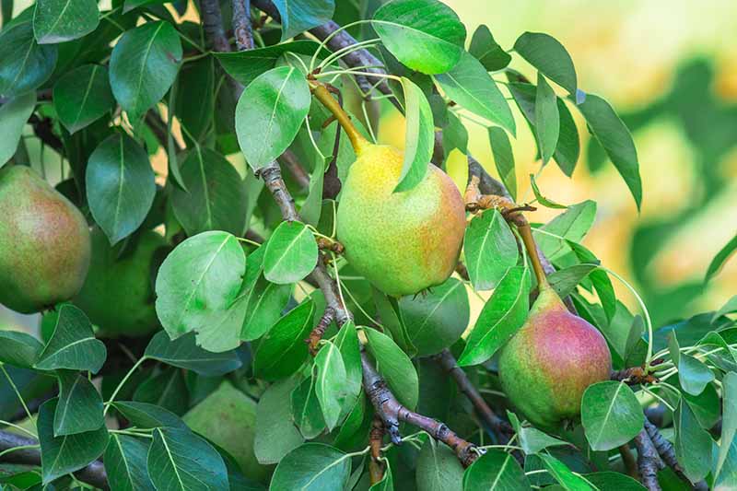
Can you tell if the yellow-green pear seen at (x=122, y=286) is more than 2000 mm away from the camera? Answer in JSON.
Answer: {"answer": false}
Any idea how far the green pear seen at (x=400, y=223) is from the shaded leaf seen at (x=415, y=136) in millimetres? Answer in JSON.
Answer: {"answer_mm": 47}
Give the depth of the twig seen at (x=370, y=372) relative to the camera. Use millimetres. Answer in JSON.
Answer: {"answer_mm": 828}
Between the pear seen at (x=552, y=361) and the tree branch seen at (x=473, y=394), what's closest to the camera? Answer in JSON.
Answer: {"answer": "pear"}
Which of the two, the surface at (x=217, y=363) or the surface at (x=418, y=257), is further from the camera? Answer in JSON.
Answer: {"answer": "surface at (x=217, y=363)"}
Not the pixel distance, the real one: how far is the tree branch seen at (x=473, y=394) from the twig seen at (x=370, y=372) in millimetres? Answer in JSON.
Answer: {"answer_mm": 186}
i need the depth for the shaded leaf seen at (x=415, y=136)
Use millimetres. Answer in JSON.
Answer: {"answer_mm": 764}
For this image, determine the depth of the green pear seen at (x=400, y=223). Use millimetres. Answer in JSON.
Answer: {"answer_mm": 781}
